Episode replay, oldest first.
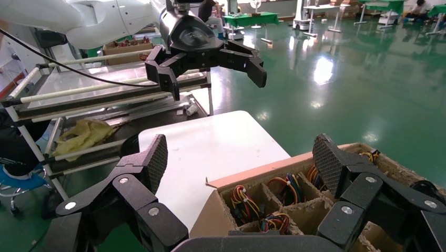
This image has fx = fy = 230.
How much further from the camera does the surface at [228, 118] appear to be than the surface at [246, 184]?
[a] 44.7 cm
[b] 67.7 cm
[b]

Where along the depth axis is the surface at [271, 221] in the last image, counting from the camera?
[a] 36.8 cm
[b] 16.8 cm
[a]

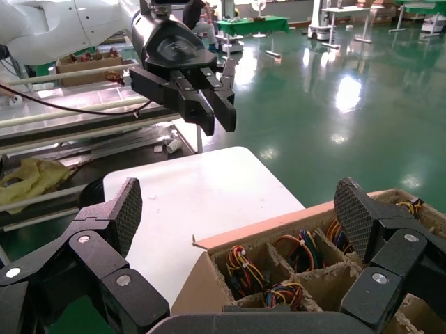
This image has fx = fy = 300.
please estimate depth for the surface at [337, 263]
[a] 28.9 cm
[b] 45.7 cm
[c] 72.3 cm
[b]

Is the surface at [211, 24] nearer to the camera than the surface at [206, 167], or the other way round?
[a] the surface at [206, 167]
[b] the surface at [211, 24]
[a]

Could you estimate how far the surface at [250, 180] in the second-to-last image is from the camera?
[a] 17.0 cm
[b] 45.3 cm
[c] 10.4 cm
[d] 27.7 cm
[b]

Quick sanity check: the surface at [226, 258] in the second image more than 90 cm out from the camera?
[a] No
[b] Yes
[a]

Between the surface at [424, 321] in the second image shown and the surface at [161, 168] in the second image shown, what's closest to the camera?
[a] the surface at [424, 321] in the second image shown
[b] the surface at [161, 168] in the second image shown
[a]

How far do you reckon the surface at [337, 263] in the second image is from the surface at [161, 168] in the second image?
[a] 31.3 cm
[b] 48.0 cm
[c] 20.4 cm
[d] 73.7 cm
[d]

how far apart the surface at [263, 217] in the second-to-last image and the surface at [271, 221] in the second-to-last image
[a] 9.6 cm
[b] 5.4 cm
[b]

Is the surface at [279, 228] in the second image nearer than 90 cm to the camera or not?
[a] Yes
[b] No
[a]

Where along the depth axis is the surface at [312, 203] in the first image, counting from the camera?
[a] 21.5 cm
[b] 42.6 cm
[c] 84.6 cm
[b]

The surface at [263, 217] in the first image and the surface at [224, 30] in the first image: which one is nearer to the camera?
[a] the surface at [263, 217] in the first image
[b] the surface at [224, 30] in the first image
[a]

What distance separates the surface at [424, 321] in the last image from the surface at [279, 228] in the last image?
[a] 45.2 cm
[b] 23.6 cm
[b]

